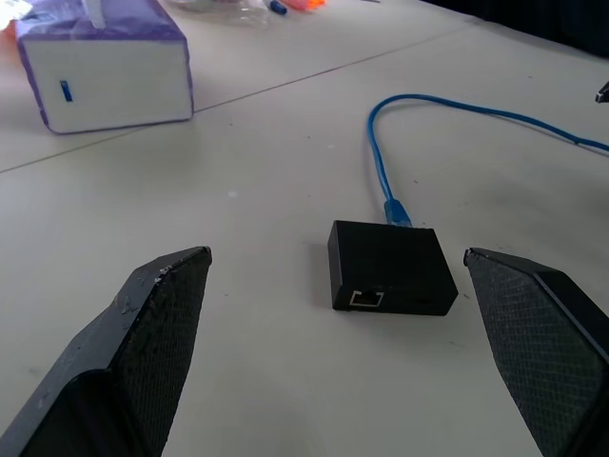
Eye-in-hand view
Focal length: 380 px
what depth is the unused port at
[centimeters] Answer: 16 cm
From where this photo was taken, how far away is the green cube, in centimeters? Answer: I can't see the green cube here.
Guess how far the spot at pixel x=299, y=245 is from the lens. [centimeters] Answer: 19 cm
